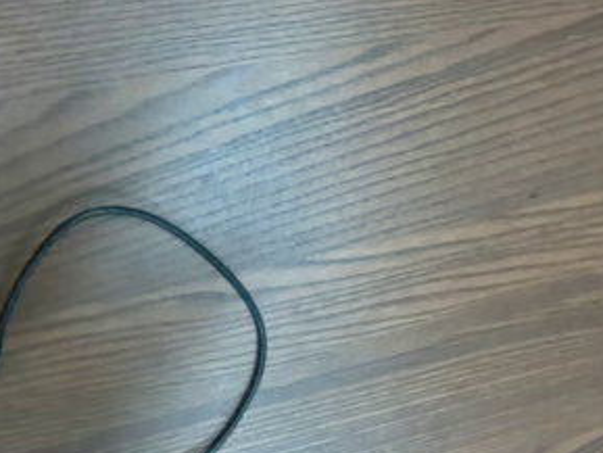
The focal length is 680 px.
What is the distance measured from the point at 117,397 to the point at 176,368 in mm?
37

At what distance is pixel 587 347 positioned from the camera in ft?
1.510

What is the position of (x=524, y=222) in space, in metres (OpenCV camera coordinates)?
(0.149, -0.003, 0.447)

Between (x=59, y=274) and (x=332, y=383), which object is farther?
(x=332, y=383)

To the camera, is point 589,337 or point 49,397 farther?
point 589,337

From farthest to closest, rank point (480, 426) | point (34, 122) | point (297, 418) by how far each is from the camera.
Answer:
point (480, 426) → point (297, 418) → point (34, 122)

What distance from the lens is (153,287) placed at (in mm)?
396

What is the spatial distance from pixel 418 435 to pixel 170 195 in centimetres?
21.9

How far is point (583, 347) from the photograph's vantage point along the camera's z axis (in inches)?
18.08

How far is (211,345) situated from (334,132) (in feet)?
0.487

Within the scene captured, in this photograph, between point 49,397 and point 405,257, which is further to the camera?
point 405,257

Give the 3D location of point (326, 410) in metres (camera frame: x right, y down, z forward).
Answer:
(0.016, 0.115, 0.420)

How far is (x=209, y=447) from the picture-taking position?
40.1 centimetres

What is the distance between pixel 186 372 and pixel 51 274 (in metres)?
0.095

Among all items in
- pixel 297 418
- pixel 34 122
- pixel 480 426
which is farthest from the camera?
pixel 480 426

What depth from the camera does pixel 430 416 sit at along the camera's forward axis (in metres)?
0.436

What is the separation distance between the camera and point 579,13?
0.452 metres

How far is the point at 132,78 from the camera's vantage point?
391 mm

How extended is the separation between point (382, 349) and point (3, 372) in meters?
0.222

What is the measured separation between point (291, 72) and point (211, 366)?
18.2cm

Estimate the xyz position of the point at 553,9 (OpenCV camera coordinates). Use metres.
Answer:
(0.169, -0.145, 0.448)

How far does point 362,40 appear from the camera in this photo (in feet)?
1.379

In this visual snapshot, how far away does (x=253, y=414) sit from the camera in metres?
0.411
